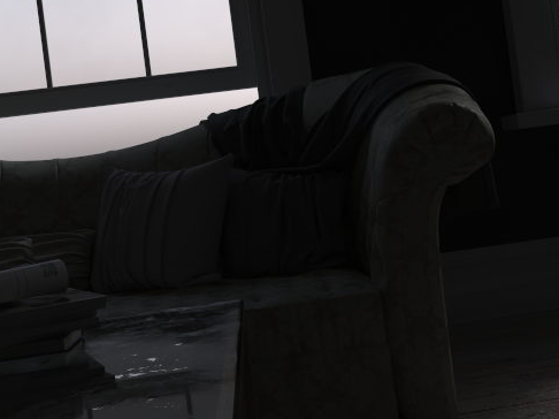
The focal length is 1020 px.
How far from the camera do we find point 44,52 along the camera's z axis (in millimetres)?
4530

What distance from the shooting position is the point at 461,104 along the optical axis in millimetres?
2961

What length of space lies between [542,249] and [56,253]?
86.7 inches

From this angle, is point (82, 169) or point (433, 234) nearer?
point (433, 234)

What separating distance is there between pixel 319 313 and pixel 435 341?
0.35 m

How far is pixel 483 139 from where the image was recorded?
9.69 ft

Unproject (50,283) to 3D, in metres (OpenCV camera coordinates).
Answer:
(-0.38, 0.12, 1.76)

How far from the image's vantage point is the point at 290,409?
2966 millimetres

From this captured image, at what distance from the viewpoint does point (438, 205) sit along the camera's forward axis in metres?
2.97

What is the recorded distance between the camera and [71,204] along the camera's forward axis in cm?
391

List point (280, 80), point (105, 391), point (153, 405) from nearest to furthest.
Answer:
point (153, 405), point (105, 391), point (280, 80)

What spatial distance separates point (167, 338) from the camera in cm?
167

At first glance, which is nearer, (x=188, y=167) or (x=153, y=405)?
(x=153, y=405)

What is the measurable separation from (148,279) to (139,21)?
1.48 m

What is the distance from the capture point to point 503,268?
4646mm

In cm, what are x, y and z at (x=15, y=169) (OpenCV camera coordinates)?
(-100, -16, 401)

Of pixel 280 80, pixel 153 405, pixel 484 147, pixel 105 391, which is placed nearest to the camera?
pixel 153 405

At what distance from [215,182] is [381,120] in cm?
65

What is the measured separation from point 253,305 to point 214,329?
1313 millimetres

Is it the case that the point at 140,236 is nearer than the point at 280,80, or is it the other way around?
the point at 140,236

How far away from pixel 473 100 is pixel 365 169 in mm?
467

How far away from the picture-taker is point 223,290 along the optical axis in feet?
10.7

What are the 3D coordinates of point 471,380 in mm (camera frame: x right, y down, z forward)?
(662, 590, 3521)
